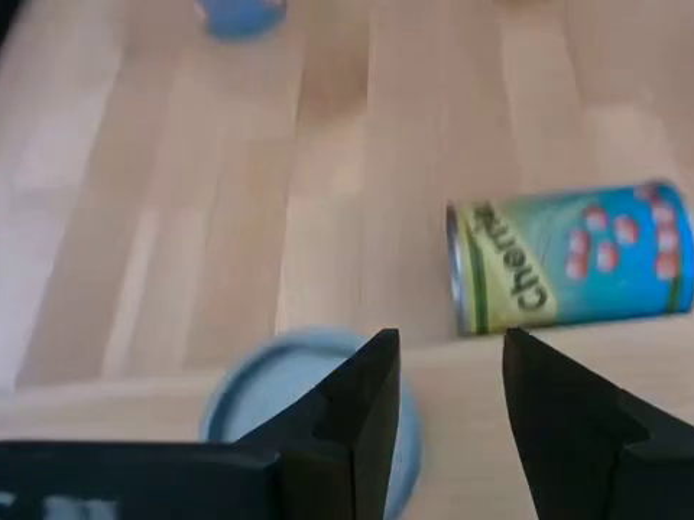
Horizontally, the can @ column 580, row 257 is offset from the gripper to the right.
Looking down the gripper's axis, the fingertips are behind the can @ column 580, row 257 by 3.2 in.
